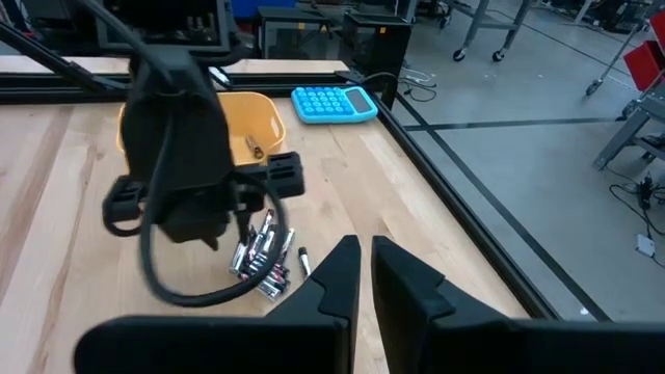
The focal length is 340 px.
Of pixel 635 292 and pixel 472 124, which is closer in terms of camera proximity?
pixel 635 292

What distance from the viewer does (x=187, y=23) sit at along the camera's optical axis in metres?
0.228

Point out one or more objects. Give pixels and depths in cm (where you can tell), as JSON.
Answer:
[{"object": "batteries", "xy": [265, 255]}, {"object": "calculator", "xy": [334, 102], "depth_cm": 66.1}, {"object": "yellow tray", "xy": [260, 118], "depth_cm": 52.8}]

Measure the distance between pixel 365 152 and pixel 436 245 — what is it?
213 millimetres

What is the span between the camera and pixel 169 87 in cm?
18.1

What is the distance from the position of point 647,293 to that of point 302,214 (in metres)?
1.895

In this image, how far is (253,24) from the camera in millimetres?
2347

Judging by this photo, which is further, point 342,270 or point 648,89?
point 648,89

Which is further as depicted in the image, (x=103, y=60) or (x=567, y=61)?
(x=567, y=61)

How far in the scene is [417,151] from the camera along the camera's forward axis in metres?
0.586

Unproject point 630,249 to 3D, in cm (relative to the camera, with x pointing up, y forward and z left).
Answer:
(-31.6, 174.3, -154.6)

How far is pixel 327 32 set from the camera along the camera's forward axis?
237.5cm

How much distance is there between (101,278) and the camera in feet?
1.149

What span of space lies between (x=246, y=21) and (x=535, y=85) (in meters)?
2.772

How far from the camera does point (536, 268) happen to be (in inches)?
61.58

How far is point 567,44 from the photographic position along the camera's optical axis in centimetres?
461.9

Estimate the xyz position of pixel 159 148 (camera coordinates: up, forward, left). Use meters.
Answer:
(0.024, 0.193, 0.100)

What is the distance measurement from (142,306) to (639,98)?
400.5 cm
